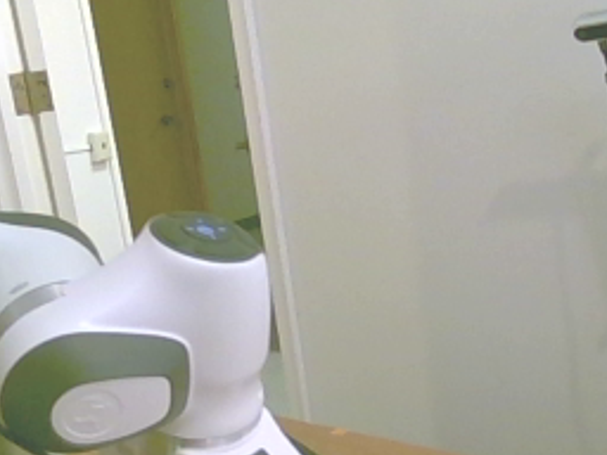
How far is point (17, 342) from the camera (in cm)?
51.6
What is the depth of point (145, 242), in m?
0.55
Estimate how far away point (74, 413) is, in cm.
51.9
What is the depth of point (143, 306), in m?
0.53
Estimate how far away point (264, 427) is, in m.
0.63
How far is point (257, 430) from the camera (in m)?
0.62
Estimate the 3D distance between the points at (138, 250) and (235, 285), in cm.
6.1
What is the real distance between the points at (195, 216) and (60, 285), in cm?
9.2
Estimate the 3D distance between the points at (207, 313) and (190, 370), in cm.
3.6
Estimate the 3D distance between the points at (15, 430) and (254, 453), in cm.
15.8
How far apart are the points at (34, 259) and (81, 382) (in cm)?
10.4
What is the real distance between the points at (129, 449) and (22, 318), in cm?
19.6
